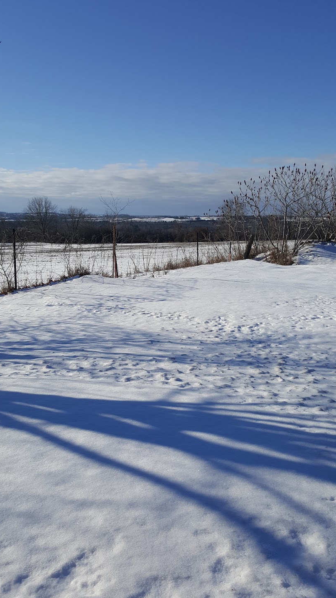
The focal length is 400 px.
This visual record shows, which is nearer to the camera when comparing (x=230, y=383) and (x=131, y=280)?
(x=230, y=383)

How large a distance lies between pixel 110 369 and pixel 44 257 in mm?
25005

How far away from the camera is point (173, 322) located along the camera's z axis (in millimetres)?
6945

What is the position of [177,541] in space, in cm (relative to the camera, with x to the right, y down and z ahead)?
(5, 122, 203)

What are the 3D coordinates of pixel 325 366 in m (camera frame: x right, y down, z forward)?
(1.80, 0.77, 4.61)

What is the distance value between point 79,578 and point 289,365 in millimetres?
3391

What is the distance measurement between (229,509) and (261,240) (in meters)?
17.7

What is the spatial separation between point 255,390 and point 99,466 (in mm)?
1830

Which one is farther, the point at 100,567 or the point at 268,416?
the point at 268,416

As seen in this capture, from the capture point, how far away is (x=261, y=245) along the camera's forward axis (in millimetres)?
18580

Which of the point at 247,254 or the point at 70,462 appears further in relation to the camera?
the point at 247,254

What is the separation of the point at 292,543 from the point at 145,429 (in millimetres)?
1405

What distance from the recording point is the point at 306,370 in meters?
4.47

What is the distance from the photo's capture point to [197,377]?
170 inches

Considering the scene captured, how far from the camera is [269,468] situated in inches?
103

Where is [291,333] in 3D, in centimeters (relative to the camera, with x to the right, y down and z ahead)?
(186, 51, 606)

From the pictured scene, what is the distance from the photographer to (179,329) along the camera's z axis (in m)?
6.44

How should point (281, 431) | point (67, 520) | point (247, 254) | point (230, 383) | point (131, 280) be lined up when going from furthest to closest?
point (247, 254)
point (131, 280)
point (230, 383)
point (281, 431)
point (67, 520)

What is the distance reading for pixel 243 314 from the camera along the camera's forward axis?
24.3 feet

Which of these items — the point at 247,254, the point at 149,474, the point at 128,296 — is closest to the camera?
the point at 149,474

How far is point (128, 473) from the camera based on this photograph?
2590 mm

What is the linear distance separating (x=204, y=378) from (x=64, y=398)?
1452mm

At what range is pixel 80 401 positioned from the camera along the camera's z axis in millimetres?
3690
